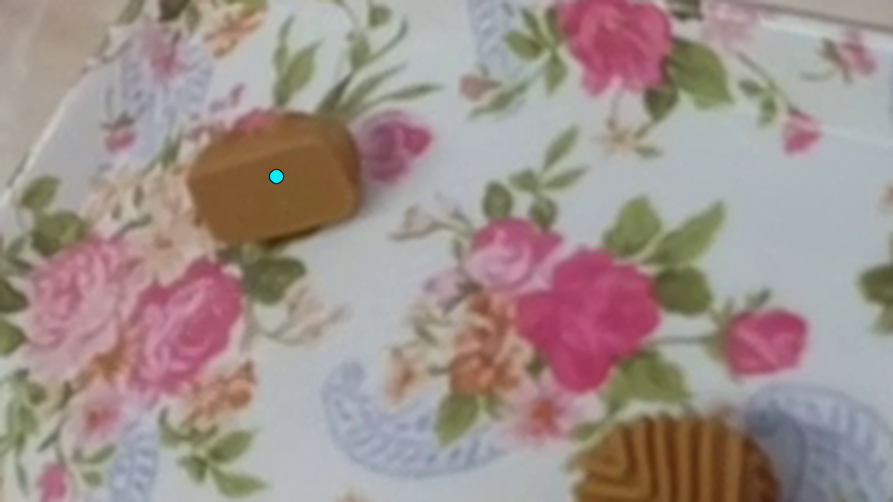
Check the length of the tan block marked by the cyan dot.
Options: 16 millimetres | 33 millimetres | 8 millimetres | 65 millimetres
33 millimetres
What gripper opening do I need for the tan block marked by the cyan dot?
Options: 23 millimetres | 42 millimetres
23 millimetres
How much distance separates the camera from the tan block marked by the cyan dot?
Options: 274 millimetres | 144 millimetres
274 millimetres
